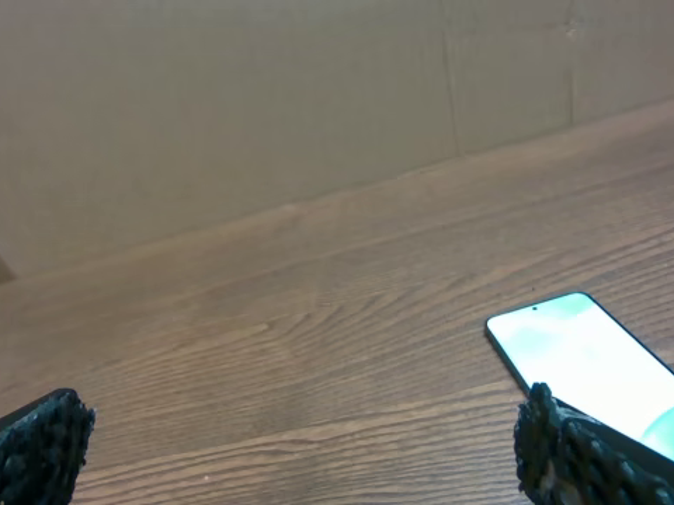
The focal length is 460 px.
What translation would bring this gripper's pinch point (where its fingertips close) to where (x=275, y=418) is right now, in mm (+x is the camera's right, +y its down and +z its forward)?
(-36, 81, 218)

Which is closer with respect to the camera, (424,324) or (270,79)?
(424,324)

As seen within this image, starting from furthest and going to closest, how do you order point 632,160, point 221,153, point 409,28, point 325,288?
point 221,153
point 409,28
point 632,160
point 325,288

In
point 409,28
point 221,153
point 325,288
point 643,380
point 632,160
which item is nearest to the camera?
point 643,380

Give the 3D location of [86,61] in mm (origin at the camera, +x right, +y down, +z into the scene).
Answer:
(-299, -229, 523)

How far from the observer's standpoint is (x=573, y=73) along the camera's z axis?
574 millimetres

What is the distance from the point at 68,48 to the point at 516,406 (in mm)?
588

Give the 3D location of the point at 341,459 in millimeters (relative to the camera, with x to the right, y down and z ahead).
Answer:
(3, 124, 274)

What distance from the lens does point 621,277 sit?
34.7 centimetres

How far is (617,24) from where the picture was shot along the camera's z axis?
0.55m

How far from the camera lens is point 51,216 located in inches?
24.16

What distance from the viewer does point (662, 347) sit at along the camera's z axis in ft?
0.94

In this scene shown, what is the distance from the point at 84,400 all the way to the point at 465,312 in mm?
327

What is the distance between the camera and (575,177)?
48.6cm

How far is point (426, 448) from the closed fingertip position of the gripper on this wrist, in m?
0.20

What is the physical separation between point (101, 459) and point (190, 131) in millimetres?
397

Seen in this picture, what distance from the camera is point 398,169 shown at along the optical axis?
61.6 cm

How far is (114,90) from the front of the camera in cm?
54.1

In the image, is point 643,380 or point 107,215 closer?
point 643,380

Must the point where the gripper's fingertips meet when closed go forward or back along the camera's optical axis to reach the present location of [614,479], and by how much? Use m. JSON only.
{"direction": "back", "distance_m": 0.023}

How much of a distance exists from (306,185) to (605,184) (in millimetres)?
343

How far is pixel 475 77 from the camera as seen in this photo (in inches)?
22.33

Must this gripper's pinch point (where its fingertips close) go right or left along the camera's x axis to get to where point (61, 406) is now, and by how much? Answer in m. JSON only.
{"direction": "left", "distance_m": 0.046}

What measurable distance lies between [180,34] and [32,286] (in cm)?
40.5

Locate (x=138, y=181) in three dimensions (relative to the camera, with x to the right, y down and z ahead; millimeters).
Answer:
(-268, -95, 598)

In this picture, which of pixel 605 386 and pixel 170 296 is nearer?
pixel 605 386

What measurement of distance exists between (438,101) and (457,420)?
419 mm
